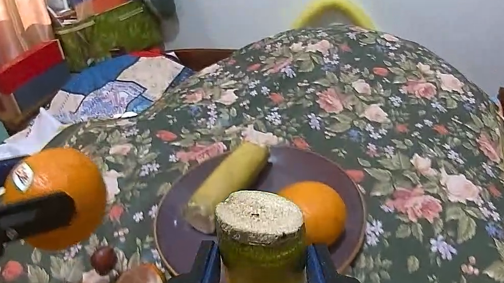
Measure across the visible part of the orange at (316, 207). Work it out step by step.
True size ≈ 5.5 cm
Edge pixels: (301, 181), (336, 239)
Size in pixels = sqrt((336 - 301)^2 + (239 - 181)^2) = 68 px
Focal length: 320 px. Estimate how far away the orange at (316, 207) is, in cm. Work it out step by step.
Depth = focal length * true size / size in pixels = 320 * 5.5 / 68 = 25.9 cm
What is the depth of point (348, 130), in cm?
40.9
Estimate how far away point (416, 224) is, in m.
0.273
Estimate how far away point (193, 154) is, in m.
0.385
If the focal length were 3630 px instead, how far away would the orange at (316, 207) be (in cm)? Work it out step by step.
Depth = focal length * true size / size in pixels = 3630 * 5.5 / 68 = 293.6 cm
